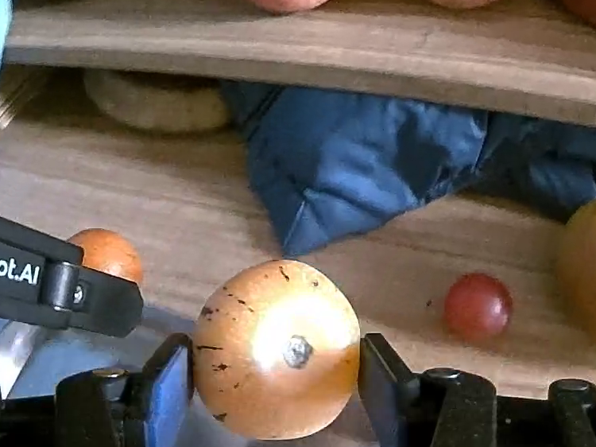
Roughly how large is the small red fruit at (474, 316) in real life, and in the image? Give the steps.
Physical span ≈ 2.6 cm
Edge pixels: (466, 344), (487, 274)
Span in the image = √((487 - 466)² + (344 - 274)²) = 73 px
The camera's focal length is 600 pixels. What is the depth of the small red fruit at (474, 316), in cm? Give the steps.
Depth = focal length × physical span / span in the image = 600 × 2.6 / 73 = 21.4 cm
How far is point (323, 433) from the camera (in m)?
0.19
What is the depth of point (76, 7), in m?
0.29
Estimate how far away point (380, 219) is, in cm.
24.7
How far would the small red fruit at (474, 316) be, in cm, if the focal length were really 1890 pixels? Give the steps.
Depth = focal length × physical span / span in the image = 1890 × 2.6 / 73 = 67.3 cm
